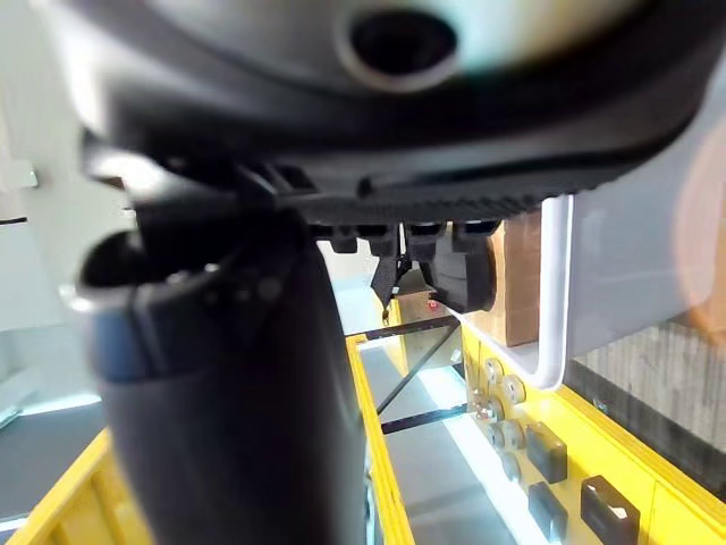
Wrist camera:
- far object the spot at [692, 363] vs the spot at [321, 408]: spot at [692, 363]
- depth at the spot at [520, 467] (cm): 114.6
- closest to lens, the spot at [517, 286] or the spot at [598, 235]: spot at [598, 235]
